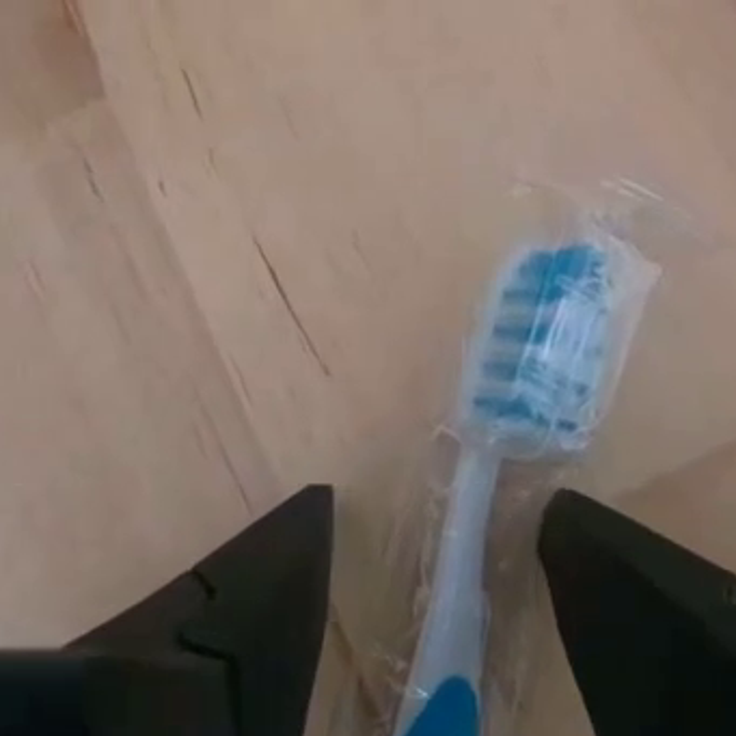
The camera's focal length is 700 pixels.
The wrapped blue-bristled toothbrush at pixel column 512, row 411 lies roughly 1.8 cm from the fingertips.
